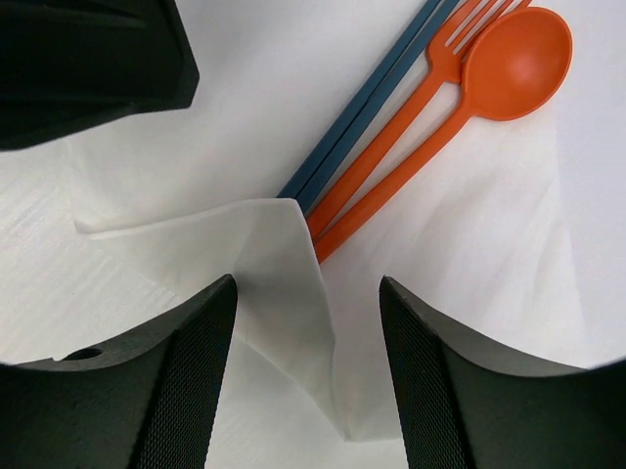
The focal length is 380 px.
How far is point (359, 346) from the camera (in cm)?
16.6
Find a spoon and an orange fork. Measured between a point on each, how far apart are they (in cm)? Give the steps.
Spoon: pixel (515, 67), depth ≈ 15.8 cm
Orange fork: pixel (444, 61), depth ≈ 15.7 cm
Offset across the image ≈ 3.0 cm
Depth offset = 15.8 − 15.7 = 0.1 cm
Straight-line distance = √(offset across the image² + depth offset²) = √(3.0² + 0.1²) = 3.0 cm
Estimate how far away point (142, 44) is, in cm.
9.4
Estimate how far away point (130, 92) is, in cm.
9.9
